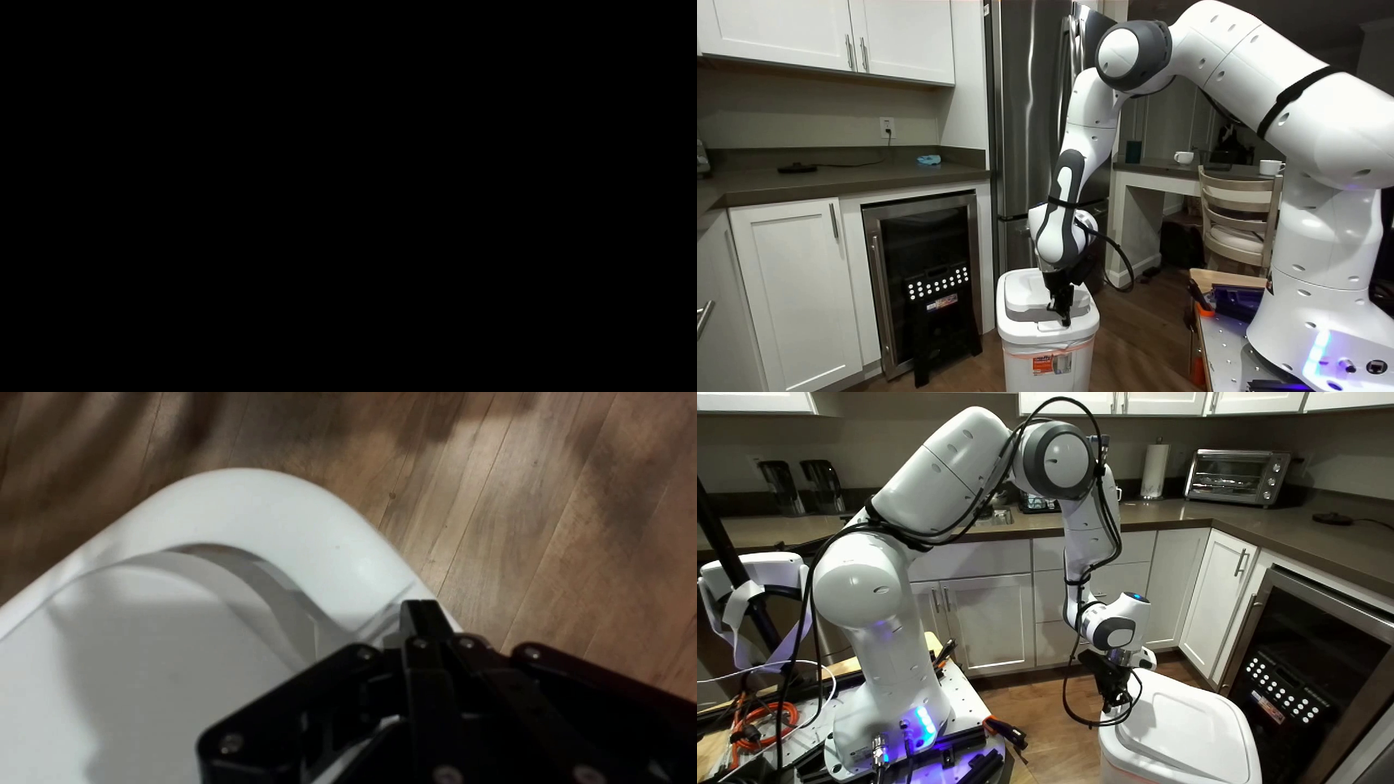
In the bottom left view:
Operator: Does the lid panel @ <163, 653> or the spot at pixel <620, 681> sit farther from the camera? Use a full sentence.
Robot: Between the lid panel @ <163, 653> and the spot at pixel <620, 681>, the greater distance from the camera belongs to the lid panel @ <163, 653>.
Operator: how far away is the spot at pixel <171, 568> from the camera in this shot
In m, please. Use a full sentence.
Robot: The distance between the lens and the spot at pixel <171, 568> is 0.173 metres.
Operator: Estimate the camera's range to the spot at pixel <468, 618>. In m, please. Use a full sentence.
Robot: From the lens, the spot at pixel <468, 618> is about 0.762 metres away.
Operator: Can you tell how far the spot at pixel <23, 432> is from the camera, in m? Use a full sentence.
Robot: The camera sees the spot at pixel <23, 432> at a depth of 0.747 metres.
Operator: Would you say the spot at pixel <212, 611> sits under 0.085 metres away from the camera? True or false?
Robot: False
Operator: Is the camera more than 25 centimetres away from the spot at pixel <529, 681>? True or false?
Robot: False
